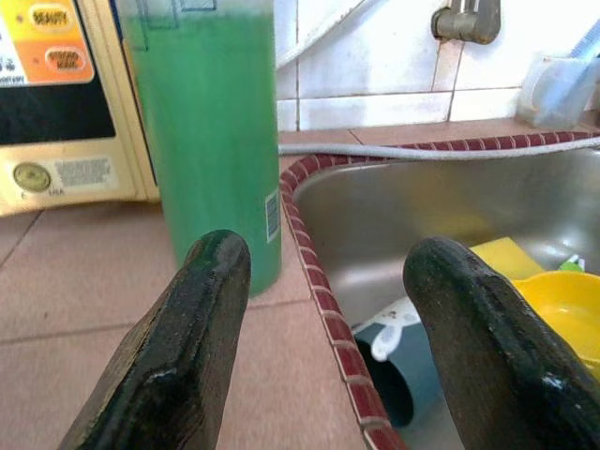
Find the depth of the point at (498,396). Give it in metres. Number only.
0.062
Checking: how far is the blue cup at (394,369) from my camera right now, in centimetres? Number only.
26.8
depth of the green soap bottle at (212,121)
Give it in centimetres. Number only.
14.9
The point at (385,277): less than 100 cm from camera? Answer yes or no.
yes
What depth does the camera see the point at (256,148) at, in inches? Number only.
6.5
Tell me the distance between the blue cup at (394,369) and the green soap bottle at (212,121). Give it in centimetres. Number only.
21.3
